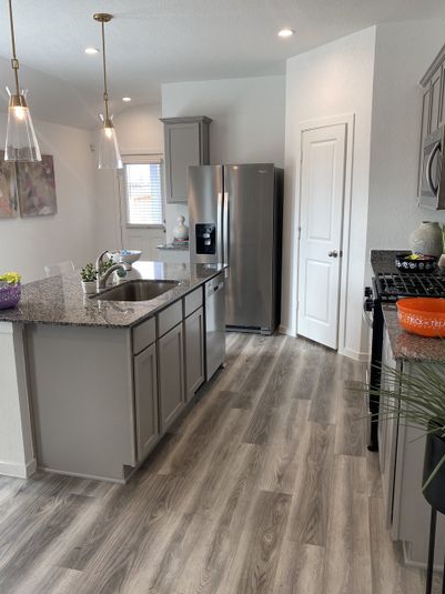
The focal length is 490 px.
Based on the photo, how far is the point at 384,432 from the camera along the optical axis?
2.50 metres

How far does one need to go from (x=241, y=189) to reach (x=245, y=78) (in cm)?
150

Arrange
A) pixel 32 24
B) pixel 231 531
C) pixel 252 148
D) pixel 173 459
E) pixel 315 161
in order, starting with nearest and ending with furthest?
pixel 231 531
pixel 173 459
pixel 32 24
pixel 315 161
pixel 252 148

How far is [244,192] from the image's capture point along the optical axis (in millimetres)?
5203

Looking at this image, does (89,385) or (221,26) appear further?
(221,26)

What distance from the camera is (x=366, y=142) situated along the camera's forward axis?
429 centimetres

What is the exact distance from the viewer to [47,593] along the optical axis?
1.92 metres

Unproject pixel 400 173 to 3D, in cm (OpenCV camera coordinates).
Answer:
(151, -105, 424)

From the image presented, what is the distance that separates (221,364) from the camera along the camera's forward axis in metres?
4.39

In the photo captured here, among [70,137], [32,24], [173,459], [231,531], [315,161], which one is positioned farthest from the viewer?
[70,137]

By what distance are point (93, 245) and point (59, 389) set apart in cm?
551

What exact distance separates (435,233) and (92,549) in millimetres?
3056

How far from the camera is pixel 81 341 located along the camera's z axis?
2.55m

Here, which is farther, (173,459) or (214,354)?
(214,354)

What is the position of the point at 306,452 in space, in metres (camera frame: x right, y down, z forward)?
(0.51, 0.94, 3.00)

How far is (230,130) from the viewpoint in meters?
5.89

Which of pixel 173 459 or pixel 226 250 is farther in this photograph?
pixel 226 250

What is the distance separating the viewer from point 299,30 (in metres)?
4.15

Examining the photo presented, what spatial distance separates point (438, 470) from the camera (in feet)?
4.28

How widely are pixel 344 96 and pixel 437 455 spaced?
3.90 metres

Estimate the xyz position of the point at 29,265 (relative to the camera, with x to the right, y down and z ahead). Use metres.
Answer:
(-2.50, -0.40, 6.33)

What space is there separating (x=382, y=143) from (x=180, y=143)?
2492 millimetres

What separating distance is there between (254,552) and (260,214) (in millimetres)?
3649
